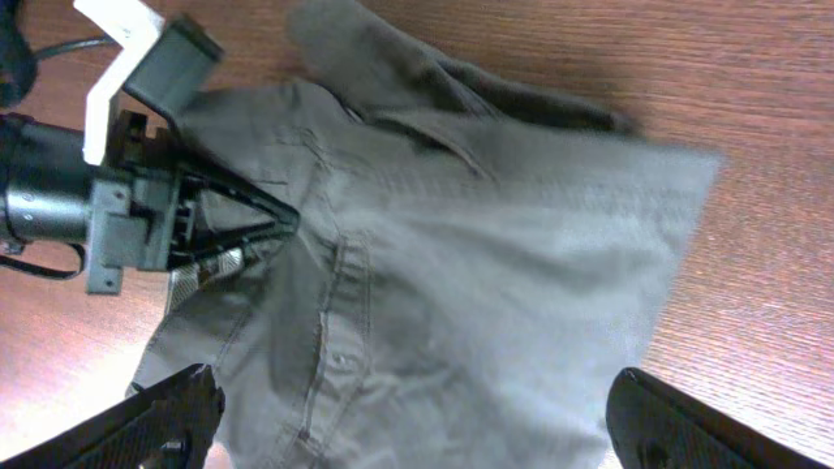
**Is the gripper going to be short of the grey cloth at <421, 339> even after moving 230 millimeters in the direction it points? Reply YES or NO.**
NO.

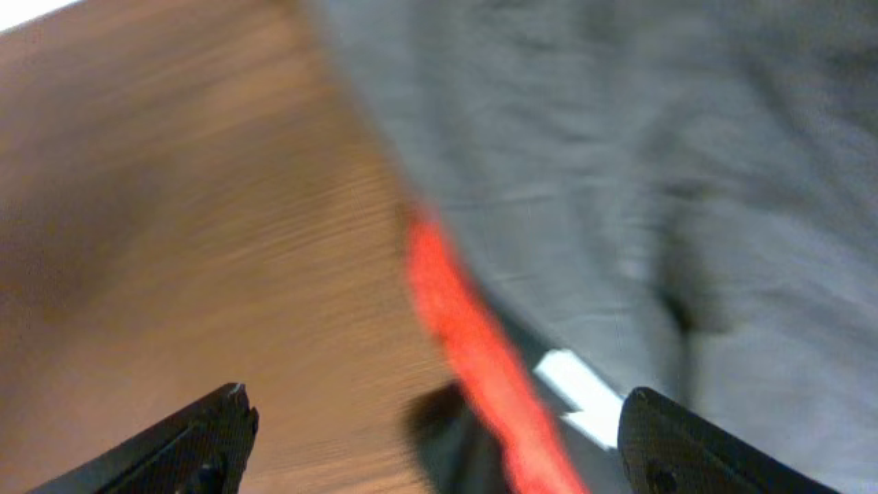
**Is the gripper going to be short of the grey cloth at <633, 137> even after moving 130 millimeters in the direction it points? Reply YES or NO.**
YES.

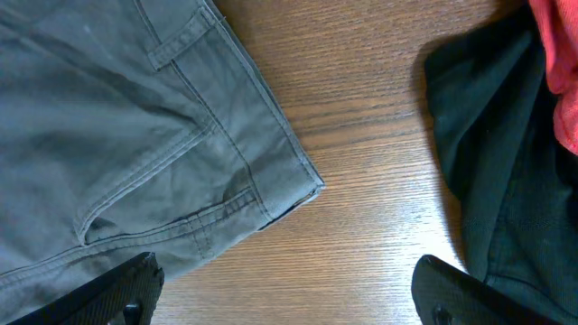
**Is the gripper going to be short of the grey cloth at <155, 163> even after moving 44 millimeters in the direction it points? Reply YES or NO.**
YES.

